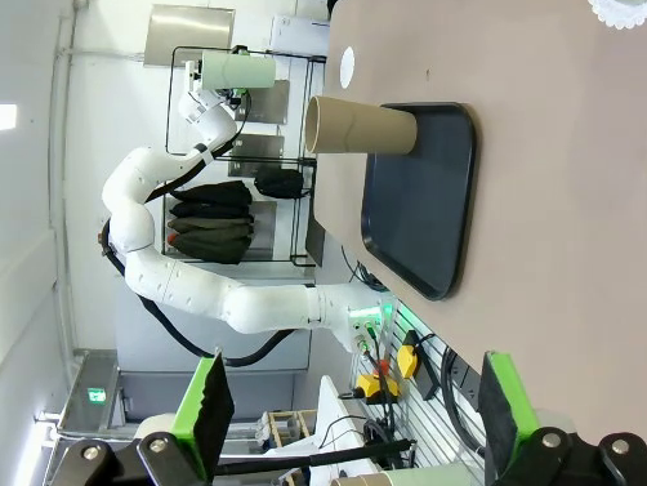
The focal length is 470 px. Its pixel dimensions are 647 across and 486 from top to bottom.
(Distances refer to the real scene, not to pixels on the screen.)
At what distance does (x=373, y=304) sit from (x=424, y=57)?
633mm

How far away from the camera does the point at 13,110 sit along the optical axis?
275.6 cm

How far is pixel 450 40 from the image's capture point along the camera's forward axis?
585mm

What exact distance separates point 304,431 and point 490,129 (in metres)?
3.461

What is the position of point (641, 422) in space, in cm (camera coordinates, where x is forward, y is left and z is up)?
(29.1, -25.0, -14.4)

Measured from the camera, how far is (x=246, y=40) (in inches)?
160.51

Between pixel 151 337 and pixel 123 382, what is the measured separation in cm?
91.8

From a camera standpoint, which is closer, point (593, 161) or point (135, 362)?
point (593, 161)

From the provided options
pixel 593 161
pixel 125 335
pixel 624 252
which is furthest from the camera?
pixel 125 335

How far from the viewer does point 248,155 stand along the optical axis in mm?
4377

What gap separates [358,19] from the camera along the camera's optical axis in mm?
942

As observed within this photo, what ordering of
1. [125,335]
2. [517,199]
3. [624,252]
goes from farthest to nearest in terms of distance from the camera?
[125,335] > [517,199] > [624,252]

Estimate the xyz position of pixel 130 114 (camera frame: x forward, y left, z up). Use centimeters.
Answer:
(401.9, 181.4, 119.8)

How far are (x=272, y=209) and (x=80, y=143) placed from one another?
6.620ft

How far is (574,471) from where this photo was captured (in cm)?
8.5

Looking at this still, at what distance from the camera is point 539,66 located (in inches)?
16.44

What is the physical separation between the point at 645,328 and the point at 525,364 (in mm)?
159

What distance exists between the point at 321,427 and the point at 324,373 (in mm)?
2847

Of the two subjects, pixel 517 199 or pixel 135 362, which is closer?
pixel 517 199

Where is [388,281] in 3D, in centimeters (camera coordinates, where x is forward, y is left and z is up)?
(77.5, -10.9, -6.5)

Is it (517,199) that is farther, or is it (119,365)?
(119,365)

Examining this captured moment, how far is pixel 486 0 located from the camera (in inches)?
19.61

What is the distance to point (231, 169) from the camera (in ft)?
14.309
